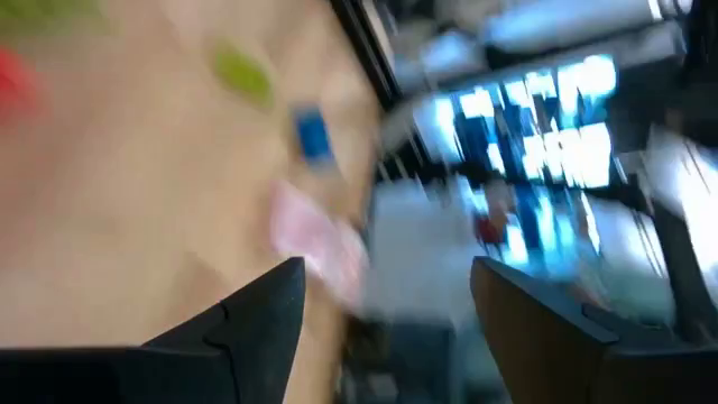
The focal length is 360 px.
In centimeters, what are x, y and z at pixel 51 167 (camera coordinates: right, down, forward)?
(-16.6, -2.0, 19.2)

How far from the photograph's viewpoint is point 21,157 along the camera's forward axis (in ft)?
0.59

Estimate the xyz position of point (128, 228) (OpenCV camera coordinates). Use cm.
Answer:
(-14.5, 1.4, 22.4)

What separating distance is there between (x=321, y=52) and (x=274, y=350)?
0.48m

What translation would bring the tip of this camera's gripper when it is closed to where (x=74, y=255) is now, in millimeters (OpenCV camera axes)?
(-167, 8, 87)

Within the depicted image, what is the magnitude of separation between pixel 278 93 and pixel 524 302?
14.22 inches

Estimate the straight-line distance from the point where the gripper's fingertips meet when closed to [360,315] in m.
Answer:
0.34

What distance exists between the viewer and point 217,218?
0.951 ft

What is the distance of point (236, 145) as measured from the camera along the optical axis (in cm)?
32.0

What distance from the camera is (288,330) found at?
85 millimetres

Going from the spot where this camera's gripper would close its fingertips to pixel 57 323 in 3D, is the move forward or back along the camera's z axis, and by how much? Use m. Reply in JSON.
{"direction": "forward", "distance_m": 0.076}

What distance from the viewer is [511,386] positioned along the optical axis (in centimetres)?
8.5

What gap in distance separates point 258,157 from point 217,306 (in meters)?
0.29

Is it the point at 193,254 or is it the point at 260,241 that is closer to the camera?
the point at 193,254

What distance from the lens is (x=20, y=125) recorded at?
183 millimetres

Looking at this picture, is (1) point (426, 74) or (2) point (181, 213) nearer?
(2) point (181, 213)

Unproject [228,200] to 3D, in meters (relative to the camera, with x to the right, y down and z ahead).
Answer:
(-0.111, -0.004, 0.302)

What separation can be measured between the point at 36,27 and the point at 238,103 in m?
0.15

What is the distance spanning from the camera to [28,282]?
0.18 meters

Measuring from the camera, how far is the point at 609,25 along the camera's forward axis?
0.51m

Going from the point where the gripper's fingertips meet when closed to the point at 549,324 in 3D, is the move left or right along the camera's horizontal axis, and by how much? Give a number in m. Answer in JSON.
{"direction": "right", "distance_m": 0.026}

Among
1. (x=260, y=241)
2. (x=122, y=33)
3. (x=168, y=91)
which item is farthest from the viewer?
(x=260, y=241)

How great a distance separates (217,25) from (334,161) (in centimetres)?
21.1

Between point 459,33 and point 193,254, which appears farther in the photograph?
point 459,33

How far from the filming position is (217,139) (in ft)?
0.99

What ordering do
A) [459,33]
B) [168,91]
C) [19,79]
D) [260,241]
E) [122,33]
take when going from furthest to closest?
1. [459,33]
2. [260,241]
3. [168,91]
4. [122,33]
5. [19,79]

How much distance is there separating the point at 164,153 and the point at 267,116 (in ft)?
0.43
